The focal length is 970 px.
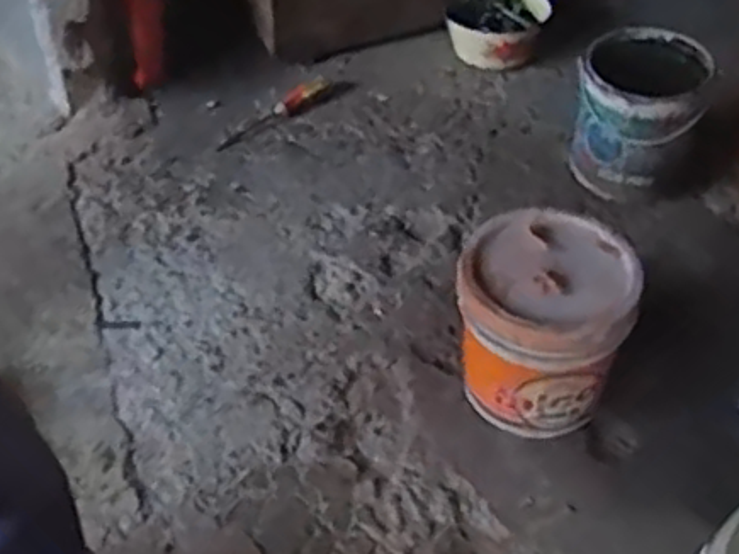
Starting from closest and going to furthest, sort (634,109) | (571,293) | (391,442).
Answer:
(571,293), (391,442), (634,109)

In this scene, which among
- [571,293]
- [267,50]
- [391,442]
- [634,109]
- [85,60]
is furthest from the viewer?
[267,50]

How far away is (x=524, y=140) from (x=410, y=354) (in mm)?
483

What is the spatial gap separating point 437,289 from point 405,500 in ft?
1.07

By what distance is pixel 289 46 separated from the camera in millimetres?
1648

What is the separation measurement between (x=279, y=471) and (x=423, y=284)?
34.5 cm

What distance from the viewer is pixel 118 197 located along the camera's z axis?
143.8 cm

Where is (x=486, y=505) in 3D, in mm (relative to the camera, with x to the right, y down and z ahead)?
(130, 253, 1075)

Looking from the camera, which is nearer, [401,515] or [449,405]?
[401,515]

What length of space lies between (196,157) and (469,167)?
423 mm

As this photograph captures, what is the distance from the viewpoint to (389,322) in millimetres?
1273

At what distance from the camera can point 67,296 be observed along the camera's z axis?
4.252ft

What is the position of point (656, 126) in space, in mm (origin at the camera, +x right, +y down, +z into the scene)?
(383, -201, 1293)

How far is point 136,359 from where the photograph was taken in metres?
1.23

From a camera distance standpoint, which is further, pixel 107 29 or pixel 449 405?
pixel 107 29

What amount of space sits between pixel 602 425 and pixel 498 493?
0.524 ft

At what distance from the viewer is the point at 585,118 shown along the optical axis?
1.38 m

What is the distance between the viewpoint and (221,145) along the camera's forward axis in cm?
152.6

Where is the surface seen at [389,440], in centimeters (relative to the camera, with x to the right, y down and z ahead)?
(2.4, 19.3, 114.6)

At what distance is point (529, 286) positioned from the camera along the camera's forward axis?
105.2 cm

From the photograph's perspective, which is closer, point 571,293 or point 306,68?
point 571,293

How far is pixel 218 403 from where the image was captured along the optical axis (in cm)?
117.8

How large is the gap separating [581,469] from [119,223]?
73.2cm
